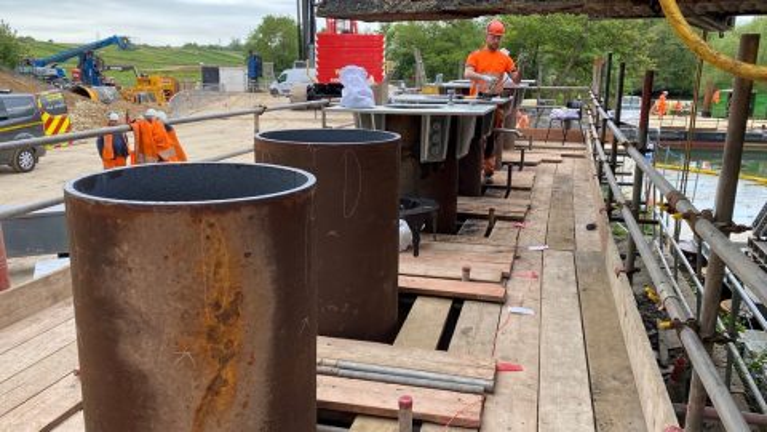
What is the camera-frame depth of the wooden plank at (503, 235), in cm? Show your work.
Opposite edges: (486, 238), (518, 238)
Physical size parallel to the image plane ≈ 31.7 cm
Apparent size = 518 - 486 = 32 px
Focal length ≈ 700 px
Distance = focal length · physical size / apparent size = 700 · 31.7 / 32 = 693.4 cm
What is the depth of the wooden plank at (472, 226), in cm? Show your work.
Opposite edges: (459, 227), (488, 227)
Physical size parallel to the image plane ≈ 31.2 cm
Apparent size = 488 - 459 = 29 px
Distance = focal length · physical size / apparent size = 700 · 31.2 / 29 = 753.1 cm
